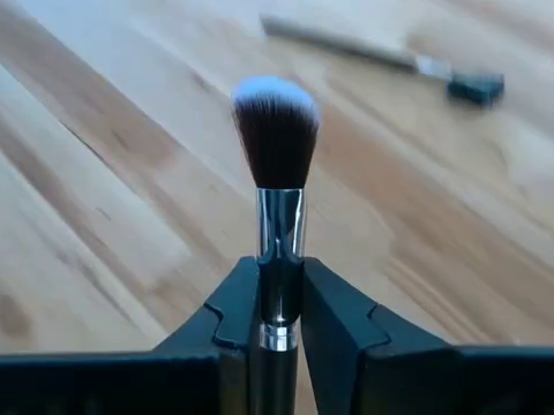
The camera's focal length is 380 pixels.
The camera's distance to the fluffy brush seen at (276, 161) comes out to 8.8 cm.
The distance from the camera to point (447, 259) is 20.4 cm.
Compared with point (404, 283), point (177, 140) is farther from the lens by 3.3 cm.
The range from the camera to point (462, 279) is 20.1 cm.
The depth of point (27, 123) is 25.1 cm.
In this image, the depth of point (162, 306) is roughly 21.2 cm.
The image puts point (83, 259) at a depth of 22.3 cm.
